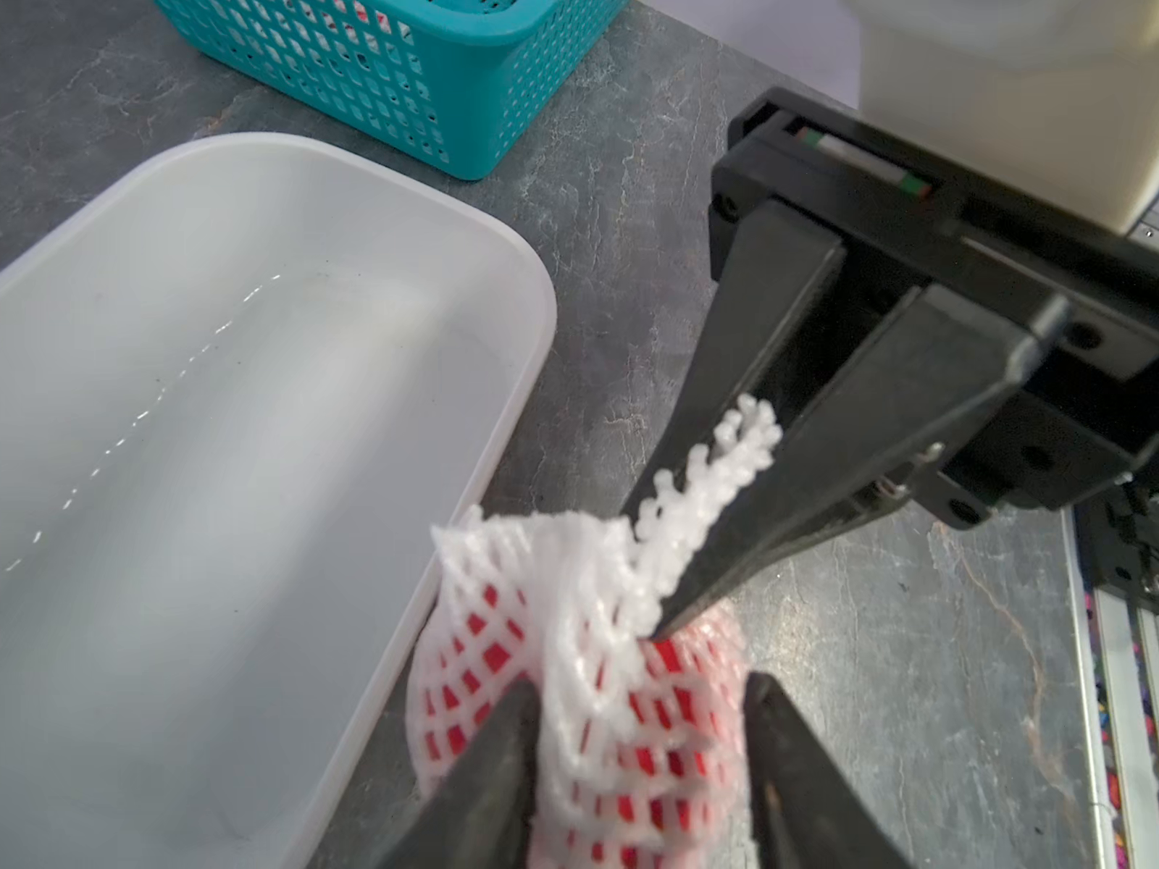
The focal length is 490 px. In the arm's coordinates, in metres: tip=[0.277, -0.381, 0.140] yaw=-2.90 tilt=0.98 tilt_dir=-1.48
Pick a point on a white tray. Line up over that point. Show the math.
White tray: pixel (545, 323)
Where the gripper would land: (569, 706)
Gap right in the image: about -0.024 m
Gap up in the image: about 0.127 m
Image right, in the arm's axes = (cos(yaw), sin(yaw)) = (cos(-2.90), sin(-2.90)) = (-0.971, -0.239)
Image up, in the arm's axes = (-sin(yaw), cos(yaw)) = (0.239, -0.971)
Move = gap right * image right + gap up * image up = -0.024 * (-0.971, -0.239) + 0.127 * (0.239, -0.971) = (0.054, -0.118) m
Goal = tip + move = (0.277, -0.381) + (0.054, -0.118) = (0.331, -0.499) m
Distance to move = sqrt(0.054^2 + (-0.118)^2) = 0.130 m
Lined up already (within 0.02 m)? 0.130 >= 0.02, so no
